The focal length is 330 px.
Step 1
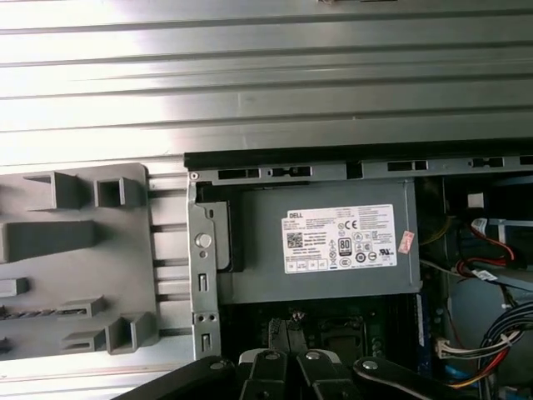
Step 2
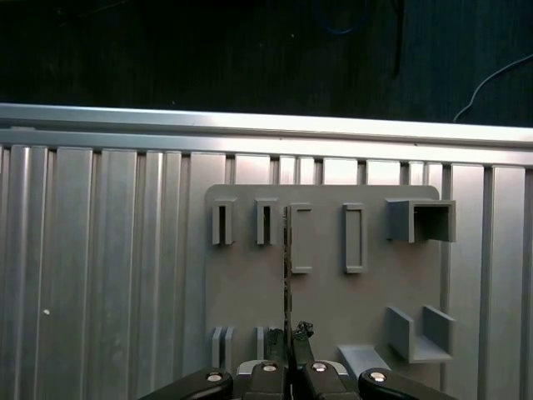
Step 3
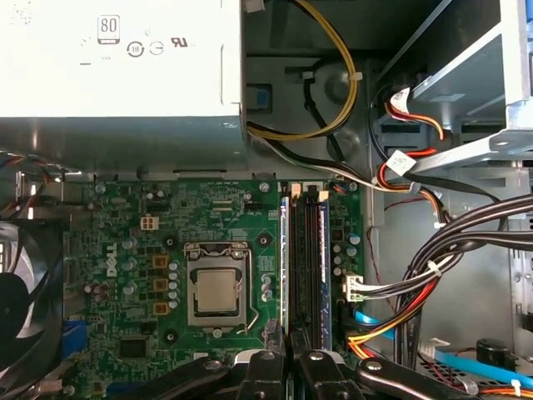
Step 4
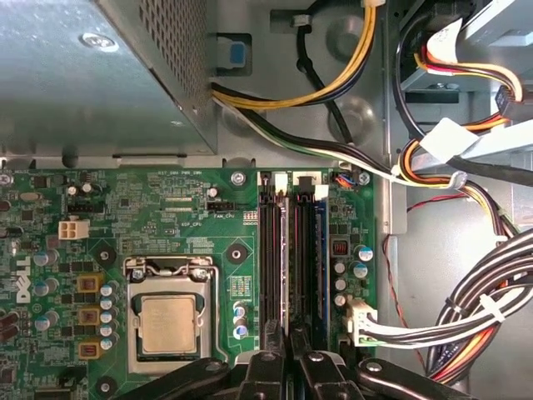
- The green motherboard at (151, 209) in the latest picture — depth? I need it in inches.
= 7.5
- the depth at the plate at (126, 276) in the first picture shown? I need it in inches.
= 14.6
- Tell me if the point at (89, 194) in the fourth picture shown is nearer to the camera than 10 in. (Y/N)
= Y
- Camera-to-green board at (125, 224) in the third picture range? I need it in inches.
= 10.4
